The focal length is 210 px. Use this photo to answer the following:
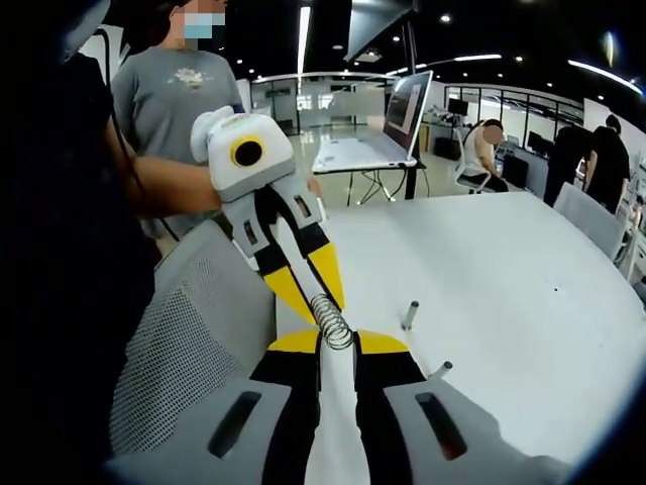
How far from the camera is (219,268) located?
27.1 cm

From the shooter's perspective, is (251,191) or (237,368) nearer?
(251,191)

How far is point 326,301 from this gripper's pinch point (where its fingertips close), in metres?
0.028

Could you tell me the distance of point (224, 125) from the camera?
141 mm

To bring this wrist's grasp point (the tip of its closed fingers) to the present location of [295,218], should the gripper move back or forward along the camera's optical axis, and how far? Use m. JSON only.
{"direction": "forward", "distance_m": 0.050}

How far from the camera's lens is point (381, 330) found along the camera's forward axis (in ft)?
0.951

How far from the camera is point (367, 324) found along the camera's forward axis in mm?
301

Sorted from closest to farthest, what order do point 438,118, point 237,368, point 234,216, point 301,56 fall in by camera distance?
point 234,216, point 237,368, point 301,56, point 438,118

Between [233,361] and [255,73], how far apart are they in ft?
20.265

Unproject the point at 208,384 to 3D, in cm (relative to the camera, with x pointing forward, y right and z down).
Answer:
(16.5, -13.6, 16.1)

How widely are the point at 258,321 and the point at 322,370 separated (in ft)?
0.420

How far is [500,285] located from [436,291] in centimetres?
15.5

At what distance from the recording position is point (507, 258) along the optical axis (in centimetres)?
38.9

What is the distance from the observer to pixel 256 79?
4141 mm

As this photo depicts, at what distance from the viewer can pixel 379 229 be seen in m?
0.514

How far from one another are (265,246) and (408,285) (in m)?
0.285

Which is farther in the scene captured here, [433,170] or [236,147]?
[433,170]

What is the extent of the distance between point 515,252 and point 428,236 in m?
0.259

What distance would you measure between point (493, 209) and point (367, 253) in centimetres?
53.4

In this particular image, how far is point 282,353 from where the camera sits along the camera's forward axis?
0.275 feet

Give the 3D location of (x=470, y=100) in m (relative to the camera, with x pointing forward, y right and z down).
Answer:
(4.025, 3.842, -3.812)

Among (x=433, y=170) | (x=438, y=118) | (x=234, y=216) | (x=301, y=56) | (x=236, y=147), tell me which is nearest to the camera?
(x=236, y=147)

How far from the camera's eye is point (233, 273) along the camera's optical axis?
297 millimetres

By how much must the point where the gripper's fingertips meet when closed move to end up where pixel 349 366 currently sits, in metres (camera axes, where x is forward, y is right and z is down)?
(0.122, 0.020, 0.108)

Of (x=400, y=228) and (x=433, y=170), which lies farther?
(x=433, y=170)

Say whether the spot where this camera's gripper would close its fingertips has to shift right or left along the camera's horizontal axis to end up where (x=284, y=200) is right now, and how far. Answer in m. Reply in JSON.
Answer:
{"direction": "left", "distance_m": 0.046}

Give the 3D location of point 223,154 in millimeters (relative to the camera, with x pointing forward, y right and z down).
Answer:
(138, -82, -64)
